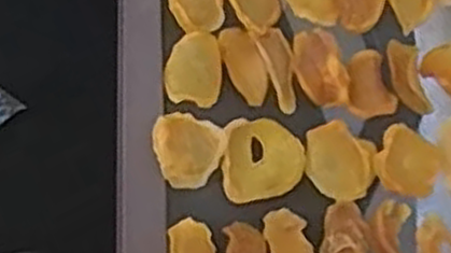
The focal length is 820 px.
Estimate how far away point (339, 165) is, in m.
0.33
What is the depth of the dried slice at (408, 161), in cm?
33.5
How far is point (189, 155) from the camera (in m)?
0.34
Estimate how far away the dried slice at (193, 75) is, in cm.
35.6
